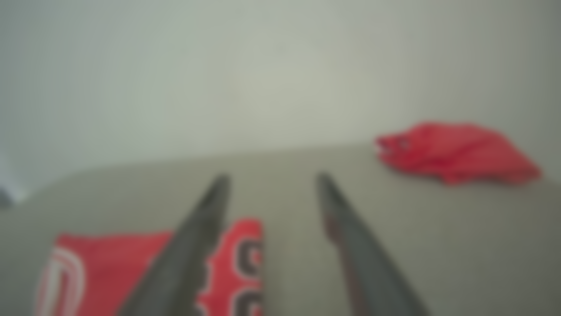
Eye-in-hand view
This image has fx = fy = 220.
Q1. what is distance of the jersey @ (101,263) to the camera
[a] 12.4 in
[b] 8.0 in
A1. b

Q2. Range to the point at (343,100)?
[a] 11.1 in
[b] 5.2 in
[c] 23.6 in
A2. c

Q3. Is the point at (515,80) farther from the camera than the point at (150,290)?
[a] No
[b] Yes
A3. b

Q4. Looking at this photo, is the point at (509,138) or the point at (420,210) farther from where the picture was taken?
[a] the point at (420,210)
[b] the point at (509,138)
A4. b

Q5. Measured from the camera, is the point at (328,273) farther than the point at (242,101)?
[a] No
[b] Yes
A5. a

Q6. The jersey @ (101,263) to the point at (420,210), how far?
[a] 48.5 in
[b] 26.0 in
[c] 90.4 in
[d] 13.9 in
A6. d

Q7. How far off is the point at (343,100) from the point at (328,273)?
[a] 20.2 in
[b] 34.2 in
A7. a

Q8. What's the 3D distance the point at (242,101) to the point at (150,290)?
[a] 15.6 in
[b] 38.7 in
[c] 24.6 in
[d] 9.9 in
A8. c

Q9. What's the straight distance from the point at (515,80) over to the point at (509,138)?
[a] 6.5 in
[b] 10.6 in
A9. a

